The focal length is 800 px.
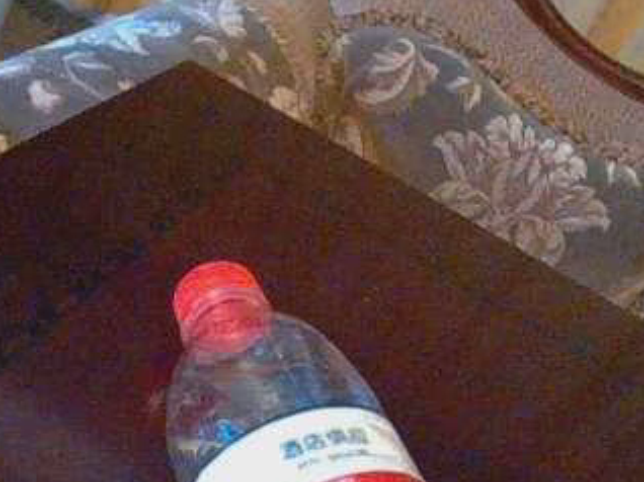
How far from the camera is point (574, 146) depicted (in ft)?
4.569

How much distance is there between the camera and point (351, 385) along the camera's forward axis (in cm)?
21.9

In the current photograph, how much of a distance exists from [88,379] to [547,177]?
1205 mm

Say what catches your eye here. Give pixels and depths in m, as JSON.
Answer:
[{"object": "bottle", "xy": [294, 462], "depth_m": 0.186}]

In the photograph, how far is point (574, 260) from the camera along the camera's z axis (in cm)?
137.6

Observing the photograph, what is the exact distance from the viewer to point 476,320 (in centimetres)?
40.0

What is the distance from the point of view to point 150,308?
1.008 feet

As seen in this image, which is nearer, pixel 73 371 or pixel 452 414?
pixel 73 371

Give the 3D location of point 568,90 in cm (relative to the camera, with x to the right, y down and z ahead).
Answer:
(44.1, -26.8, 150.9)

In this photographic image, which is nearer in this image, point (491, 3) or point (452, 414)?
point (452, 414)

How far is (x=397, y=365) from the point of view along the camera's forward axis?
0.345 metres

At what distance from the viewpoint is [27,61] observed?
879 mm

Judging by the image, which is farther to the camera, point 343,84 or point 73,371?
point 343,84

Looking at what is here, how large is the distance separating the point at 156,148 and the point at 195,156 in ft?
0.068

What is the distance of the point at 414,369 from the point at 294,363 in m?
0.135

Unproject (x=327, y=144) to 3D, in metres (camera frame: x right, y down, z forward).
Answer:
(0.002, -0.056, 0.488)

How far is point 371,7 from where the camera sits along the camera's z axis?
58.79 inches

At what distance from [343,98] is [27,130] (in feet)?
2.189
